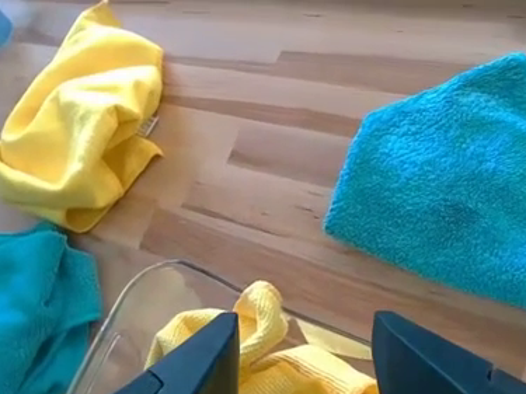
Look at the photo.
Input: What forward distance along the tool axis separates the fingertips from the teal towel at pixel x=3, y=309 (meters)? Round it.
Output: 0.20 m or so.
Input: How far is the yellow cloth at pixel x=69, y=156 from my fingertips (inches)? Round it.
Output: I'd put it at 13 in.
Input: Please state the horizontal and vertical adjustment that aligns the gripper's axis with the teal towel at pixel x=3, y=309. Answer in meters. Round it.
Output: It's 0.21 m to the left and 0.10 m down in the gripper's frame.
